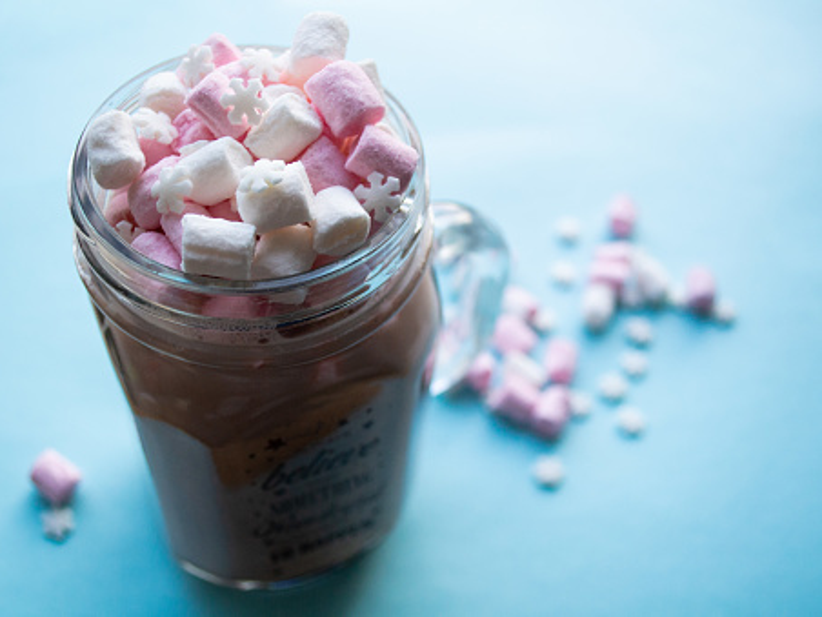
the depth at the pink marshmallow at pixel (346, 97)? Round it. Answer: 12 in
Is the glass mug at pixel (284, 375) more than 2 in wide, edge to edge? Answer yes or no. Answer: yes
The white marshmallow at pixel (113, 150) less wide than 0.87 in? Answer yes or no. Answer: yes
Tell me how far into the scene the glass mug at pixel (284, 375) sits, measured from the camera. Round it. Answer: 12 in
